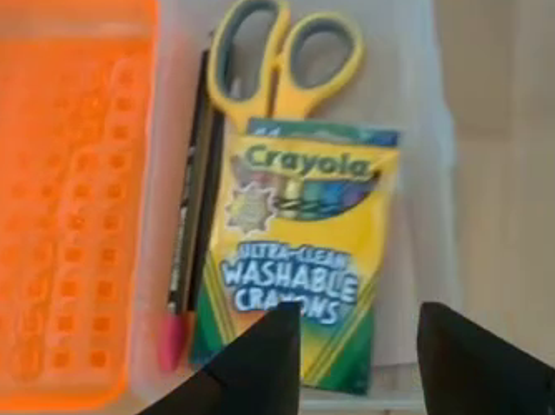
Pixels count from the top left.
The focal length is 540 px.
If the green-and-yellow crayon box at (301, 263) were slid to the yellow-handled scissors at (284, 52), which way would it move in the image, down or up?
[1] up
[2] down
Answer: 1
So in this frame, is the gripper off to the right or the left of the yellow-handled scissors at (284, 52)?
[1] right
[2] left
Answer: 1
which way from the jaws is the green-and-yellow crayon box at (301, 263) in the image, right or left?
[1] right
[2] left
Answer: 2
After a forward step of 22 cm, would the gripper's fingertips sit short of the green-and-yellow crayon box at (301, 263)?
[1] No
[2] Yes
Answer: 1
